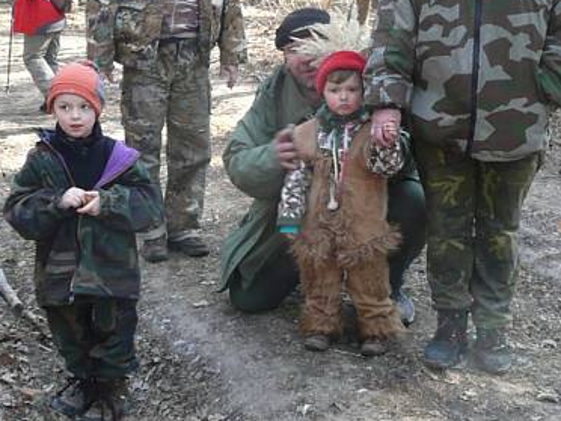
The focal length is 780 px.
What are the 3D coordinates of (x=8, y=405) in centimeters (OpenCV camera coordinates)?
(-125, 88, 367)

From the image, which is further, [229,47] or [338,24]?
[229,47]

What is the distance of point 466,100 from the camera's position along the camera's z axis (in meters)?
3.25

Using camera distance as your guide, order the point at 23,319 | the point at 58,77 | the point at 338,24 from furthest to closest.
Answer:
the point at 23,319
the point at 338,24
the point at 58,77

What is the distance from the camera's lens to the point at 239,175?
3834 millimetres

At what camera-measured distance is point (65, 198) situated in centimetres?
302

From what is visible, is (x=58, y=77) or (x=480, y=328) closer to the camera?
(x=58, y=77)

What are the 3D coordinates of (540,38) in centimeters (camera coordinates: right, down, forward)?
(109, -72, 318)

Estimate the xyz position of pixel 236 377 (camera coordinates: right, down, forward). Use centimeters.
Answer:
(-21, 79, 381)

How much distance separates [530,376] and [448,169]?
110cm

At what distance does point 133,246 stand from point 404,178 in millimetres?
1444

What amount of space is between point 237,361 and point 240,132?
1.16 meters

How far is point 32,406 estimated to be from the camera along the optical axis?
3.69 metres

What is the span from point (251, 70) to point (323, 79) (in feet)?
26.5

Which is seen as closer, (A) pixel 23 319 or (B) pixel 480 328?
(B) pixel 480 328

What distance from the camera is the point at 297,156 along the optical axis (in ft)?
12.0

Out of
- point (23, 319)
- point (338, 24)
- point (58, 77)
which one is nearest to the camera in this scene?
point (58, 77)

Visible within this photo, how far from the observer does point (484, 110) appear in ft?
10.6

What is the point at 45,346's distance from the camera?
4.27 metres

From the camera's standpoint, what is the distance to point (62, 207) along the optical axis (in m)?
3.06

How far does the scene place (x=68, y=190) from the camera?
10.0ft

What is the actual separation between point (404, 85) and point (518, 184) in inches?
27.1

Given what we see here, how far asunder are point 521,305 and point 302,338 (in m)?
1.46
